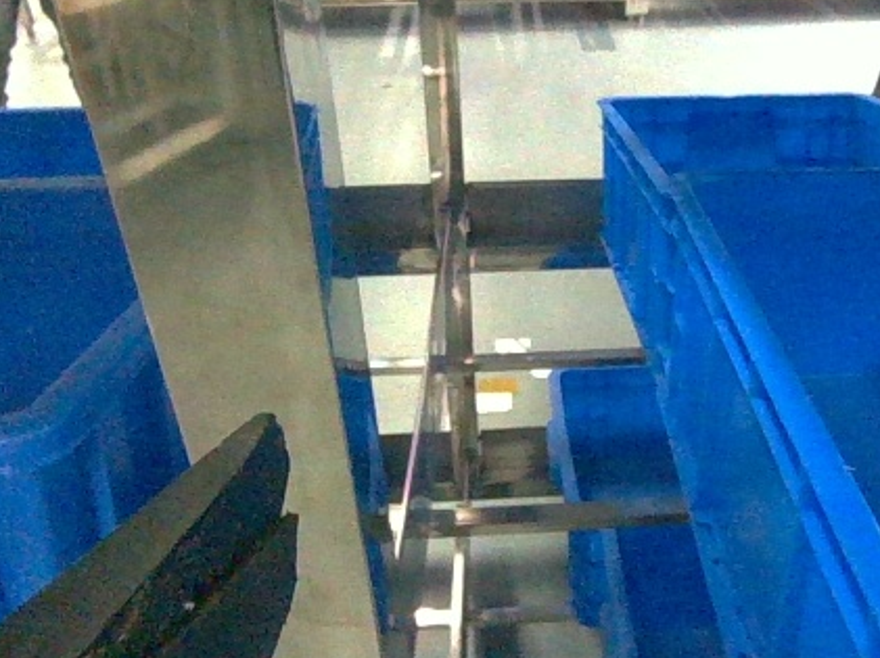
Input: depth from camera for the big deep blue bin at pixel (28, 433)
In cm, please.
Output: 29.3 centimeters.
Input: In the gripper's own frame, what is the left/right and up/down move toward the big deep blue bin at pixel (28, 433)? In cm, please.
Output: Left by 19.4 centimeters; down by 13.8 centimeters.
